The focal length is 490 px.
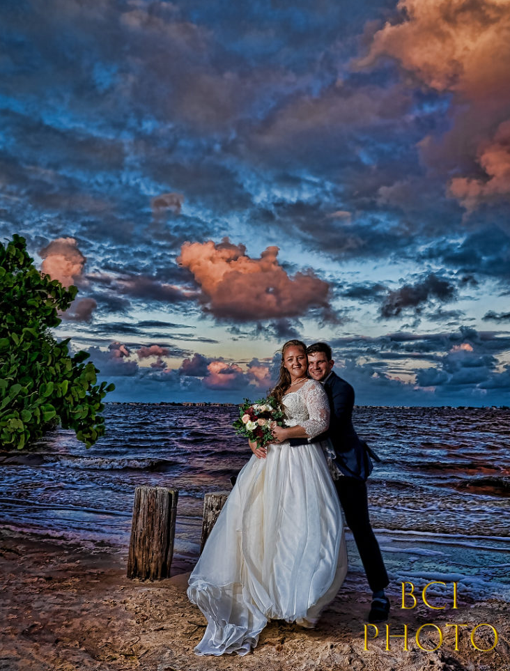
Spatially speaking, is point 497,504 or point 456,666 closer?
point 456,666

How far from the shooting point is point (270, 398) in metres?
5.28

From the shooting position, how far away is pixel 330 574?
4595 millimetres

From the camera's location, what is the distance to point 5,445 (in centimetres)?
588

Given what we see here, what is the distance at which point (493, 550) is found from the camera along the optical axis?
9.07 meters

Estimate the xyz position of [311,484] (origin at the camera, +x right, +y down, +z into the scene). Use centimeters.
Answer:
(57, 150, 492)

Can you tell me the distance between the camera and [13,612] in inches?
201

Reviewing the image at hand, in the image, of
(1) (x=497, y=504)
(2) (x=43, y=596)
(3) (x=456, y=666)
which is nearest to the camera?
(3) (x=456, y=666)

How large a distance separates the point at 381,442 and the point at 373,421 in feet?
84.5

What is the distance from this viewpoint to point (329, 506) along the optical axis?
16.1ft

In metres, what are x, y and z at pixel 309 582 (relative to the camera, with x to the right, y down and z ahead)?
(0.51, 2.29, 4.56)

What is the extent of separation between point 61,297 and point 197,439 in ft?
107

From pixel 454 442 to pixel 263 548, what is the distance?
3494 cm

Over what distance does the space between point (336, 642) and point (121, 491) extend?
1192 cm

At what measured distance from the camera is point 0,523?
31.1 feet

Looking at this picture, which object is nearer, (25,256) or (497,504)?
(25,256)

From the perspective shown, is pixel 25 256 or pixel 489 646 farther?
pixel 25 256

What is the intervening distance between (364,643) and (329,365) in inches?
106

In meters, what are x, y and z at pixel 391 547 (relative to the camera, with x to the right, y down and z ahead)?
(2.50, 3.90, 9.06)

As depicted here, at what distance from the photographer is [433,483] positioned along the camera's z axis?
758 inches

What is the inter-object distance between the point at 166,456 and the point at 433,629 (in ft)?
79.4

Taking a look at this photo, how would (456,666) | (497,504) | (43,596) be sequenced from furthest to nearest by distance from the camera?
(497,504) > (43,596) > (456,666)

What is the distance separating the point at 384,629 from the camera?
4.95 m
